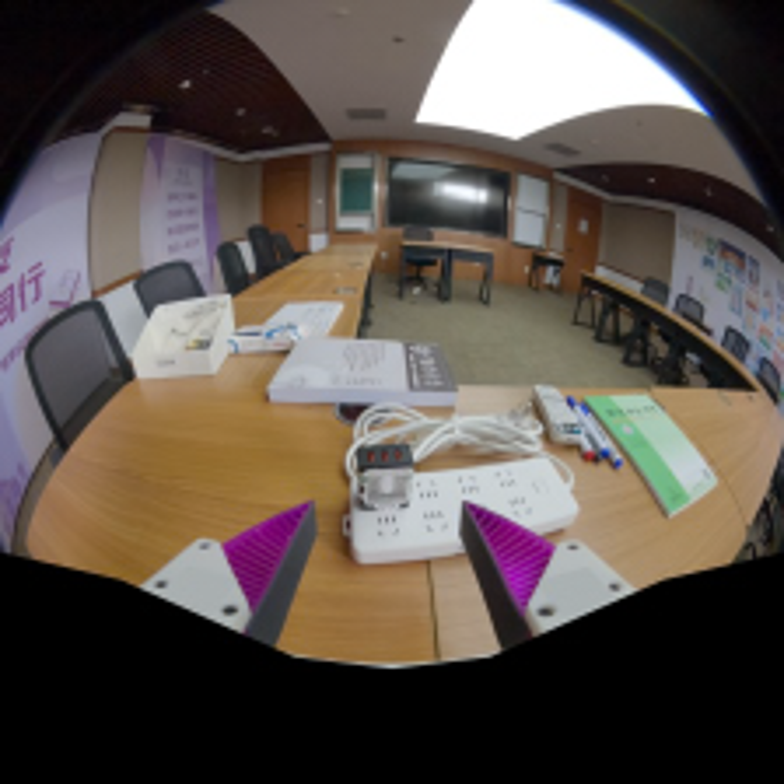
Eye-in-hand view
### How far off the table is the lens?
251 mm

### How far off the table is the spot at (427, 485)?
29 mm

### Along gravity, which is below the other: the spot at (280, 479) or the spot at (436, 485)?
the spot at (280, 479)

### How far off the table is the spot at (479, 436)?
24 mm

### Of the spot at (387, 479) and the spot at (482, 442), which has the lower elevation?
the spot at (482, 442)

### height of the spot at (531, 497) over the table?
31 mm

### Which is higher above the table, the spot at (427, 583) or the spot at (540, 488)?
the spot at (540, 488)

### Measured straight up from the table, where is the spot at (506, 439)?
30 mm

